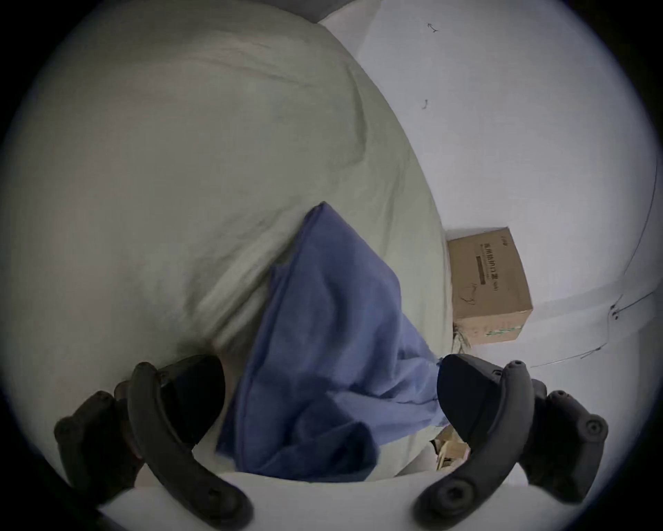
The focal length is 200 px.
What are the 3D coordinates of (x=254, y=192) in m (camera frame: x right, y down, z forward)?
(-0.046, -0.044, 0.106)

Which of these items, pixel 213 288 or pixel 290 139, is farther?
pixel 290 139

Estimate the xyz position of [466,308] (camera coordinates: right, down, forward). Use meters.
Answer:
(0.751, 0.234, 0.917)

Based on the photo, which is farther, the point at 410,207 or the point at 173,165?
the point at 410,207

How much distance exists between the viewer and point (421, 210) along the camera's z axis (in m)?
0.531

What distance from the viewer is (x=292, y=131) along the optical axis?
14.0 cm

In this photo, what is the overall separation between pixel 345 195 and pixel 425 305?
31.7 centimetres

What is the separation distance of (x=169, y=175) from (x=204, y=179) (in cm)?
2.0

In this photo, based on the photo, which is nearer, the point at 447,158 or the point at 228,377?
the point at 228,377

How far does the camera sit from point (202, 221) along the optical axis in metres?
0.080

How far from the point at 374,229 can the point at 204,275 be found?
0.190 metres

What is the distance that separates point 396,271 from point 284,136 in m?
0.215

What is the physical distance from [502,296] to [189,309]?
1250 millimetres

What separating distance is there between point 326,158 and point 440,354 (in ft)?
2.004

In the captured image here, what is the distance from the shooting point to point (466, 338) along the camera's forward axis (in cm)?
86.6

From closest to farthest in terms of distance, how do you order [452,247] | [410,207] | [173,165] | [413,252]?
[173,165] < [413,252] < [410,207] < [452,247]

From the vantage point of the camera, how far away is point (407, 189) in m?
0.436

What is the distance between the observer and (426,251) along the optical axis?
48.1 cm

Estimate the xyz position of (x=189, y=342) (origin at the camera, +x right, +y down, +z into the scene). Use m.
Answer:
(-0.062, 0.033, 0.067)

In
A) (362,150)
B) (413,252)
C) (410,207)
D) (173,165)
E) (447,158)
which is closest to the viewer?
(173,165)

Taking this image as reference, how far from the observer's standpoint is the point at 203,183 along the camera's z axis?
0.081 metres

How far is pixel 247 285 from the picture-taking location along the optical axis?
95 mm

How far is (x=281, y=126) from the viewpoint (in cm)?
13.1
